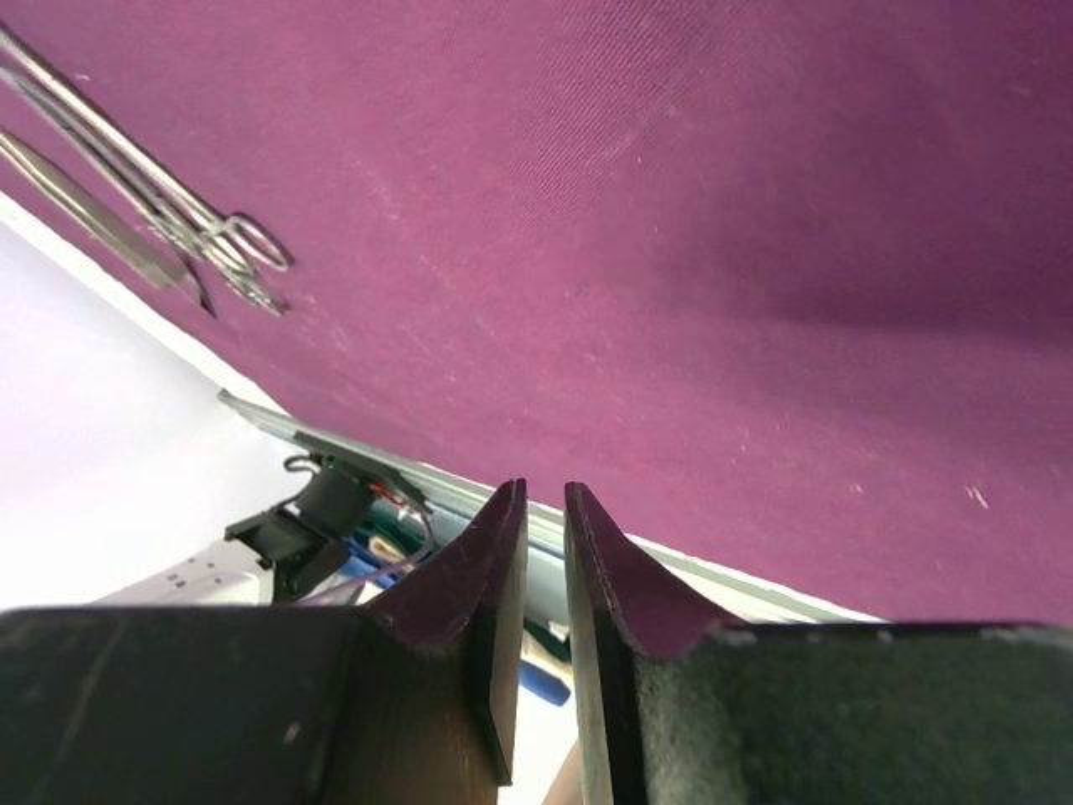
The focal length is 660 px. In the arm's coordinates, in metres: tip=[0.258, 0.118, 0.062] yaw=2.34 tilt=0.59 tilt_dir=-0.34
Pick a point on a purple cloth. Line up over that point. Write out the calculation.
Purple cloth: at (721, 260)
Spot straight below the gripper: (644, 332)
Gap right in the image ≈ 0.012 m
Gap up in the image ≈ 0.038 m
Image right, in the arm's axes = (cos(yaw), sin(yaw)) = (cos(2.34), sin(2.34)) = (-0.696, 0.718)
Image up, in the arm's axes = (-sin(yaw), cos(yaw)) = (-0.718, -0.696)
Move = gap right × image right + gap up × image up = 0.012 × (-0.696, 0.718) + 0.038 × (-0.718, -0.696) = (-0.036, -0.018) m
Goal = tip + move = (0.258, 0.118) + (-0.036, -0.018) = (0.222, 0.100) m
Length of the move = √((-0.036)² + (-0.018)²) = 0.040 m
Lined up before moving (within 0.02 m)? 0.040 ≥ 0.02, so no
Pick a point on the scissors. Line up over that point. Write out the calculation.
Scissors: at (232, 242)
Spot straight below the gripper: (644, 332)
Gap right in the image ≈ -0.190 m
Gap up in the image ≈ -0.082 m (measured in the arm's xy plane; from this camera angle, the point appears above the landing spot)
Image right, in the arm's axes = (cos(yaw), sin(yaw)) = (cos(2.34), sin(2.34)) = (-0.696, 0.718)
Image up, in the arm's axes = (-sin(yaw), cos(yaw)) = (-0.718, -0.696)
Move = gap right × image right + gap up × image up = -0.190 × (-0.696, 0.718) + (-0.082) × (-0.718, -0.696) = (0.191, -0.079) m
Goal = tip + move = (0.258, 0.118) + (0.191, -0.079) = (0.449, 0.039) m
Length of the move = √(0.191² + (-0.079)²) = 0.207 m
Lined up before moving (within 0.02 m)? 0.207 ≥ 0.02, so no
